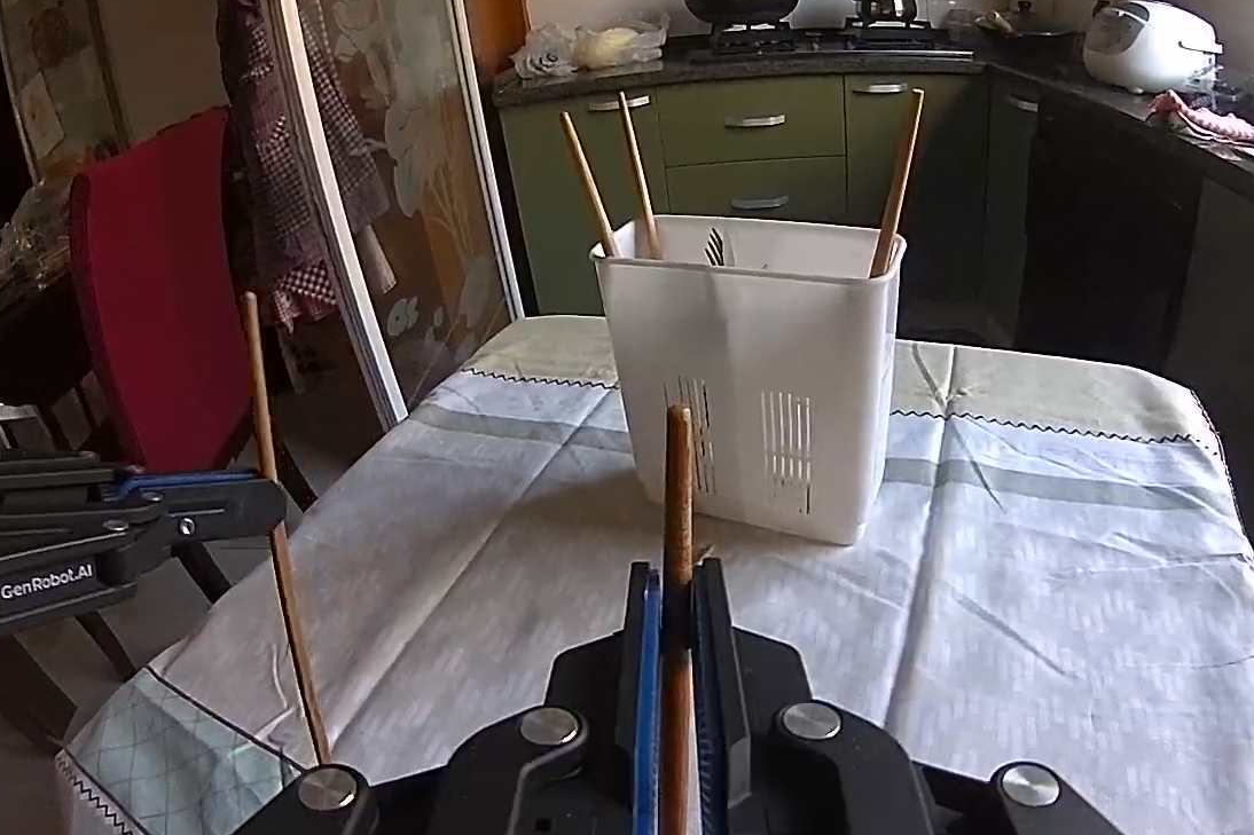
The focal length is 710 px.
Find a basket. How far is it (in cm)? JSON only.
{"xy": [755, 322], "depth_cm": 31.1}
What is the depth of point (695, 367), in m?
0.343
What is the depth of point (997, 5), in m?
1.848
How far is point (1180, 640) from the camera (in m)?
0.276
